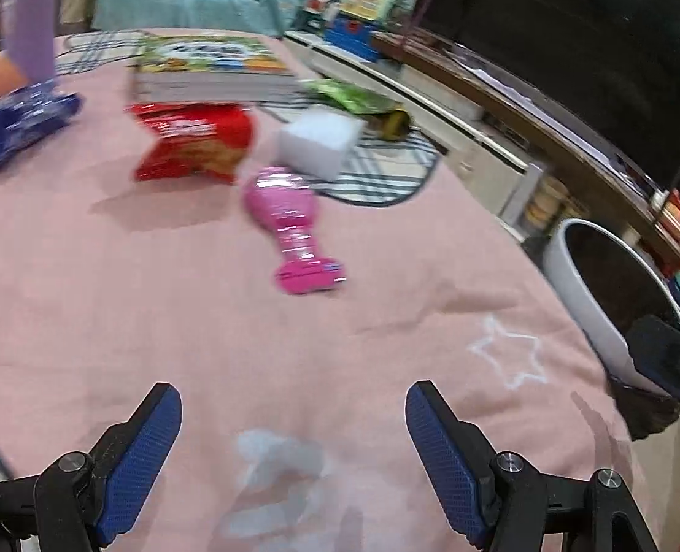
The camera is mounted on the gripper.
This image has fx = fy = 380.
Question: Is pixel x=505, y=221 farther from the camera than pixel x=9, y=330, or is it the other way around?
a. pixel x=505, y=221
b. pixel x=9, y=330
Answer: a. pixel x=505, y=221

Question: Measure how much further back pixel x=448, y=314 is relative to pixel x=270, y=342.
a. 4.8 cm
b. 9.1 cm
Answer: a. 4.8 cm

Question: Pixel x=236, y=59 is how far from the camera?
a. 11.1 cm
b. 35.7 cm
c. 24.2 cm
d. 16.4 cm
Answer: b. 35.7 cm

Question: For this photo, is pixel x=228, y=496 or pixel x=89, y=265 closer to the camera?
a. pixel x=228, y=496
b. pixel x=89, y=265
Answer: a. pixel x=228, y=496

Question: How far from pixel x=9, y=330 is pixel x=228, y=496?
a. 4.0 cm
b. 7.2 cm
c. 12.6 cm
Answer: c. 12.6 cm

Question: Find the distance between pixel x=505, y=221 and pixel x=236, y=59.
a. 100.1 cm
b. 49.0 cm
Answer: a. 100.1 cm

